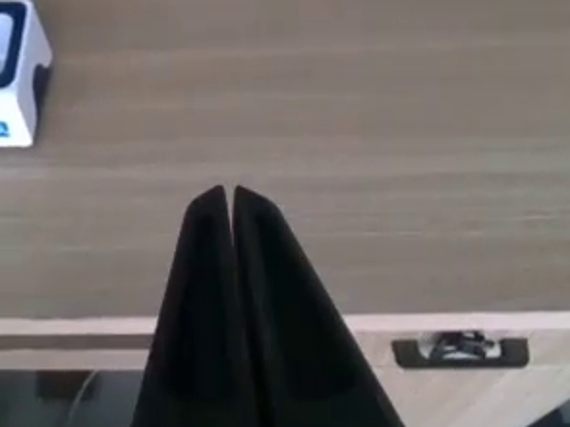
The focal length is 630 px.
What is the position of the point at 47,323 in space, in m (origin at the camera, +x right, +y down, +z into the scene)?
(-0.164, 0.076, 0.411)

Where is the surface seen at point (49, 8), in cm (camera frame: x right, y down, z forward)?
(-22.2, -19.4, 56.9)

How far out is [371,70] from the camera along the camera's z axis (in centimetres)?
54.7

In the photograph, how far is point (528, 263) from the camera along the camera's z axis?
46.0cm

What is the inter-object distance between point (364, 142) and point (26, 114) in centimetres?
26.3

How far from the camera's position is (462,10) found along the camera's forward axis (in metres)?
0.59

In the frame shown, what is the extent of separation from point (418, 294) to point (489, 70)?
22.0 centimetres

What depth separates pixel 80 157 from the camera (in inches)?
18.82

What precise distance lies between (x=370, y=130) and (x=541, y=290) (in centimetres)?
16.8

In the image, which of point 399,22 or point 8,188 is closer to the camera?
point 8,188

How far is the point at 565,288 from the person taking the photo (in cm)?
45.4

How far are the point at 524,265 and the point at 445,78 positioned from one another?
0.567 ft

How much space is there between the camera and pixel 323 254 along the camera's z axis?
0.45m

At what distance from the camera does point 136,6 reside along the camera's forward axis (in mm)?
575

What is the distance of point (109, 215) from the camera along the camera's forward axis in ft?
1.48

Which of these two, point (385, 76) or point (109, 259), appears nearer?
point (109, 259)

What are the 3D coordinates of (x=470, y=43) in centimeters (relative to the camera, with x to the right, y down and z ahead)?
(15.1, -14.2, 56.9)

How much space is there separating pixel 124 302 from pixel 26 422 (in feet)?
2.49

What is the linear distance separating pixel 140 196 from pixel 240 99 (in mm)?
122

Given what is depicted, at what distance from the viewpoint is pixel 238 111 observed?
1.686 feet
